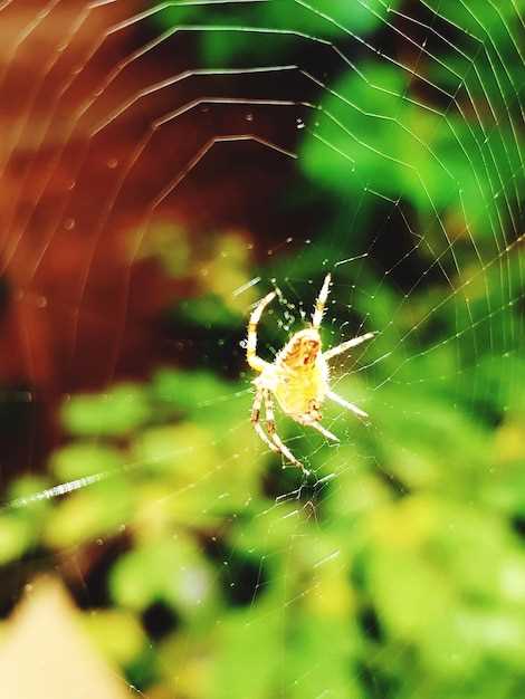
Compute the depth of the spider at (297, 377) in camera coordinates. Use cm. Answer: 18.1
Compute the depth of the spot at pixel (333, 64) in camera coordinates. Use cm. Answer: 17.7
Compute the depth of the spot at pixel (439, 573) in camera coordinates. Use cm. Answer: 16.8
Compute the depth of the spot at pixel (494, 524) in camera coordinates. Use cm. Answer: 17.2
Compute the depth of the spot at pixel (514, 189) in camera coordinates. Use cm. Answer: 18.5
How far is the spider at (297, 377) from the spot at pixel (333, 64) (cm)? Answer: 4.5
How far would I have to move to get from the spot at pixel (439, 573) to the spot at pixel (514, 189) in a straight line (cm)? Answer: 5.8
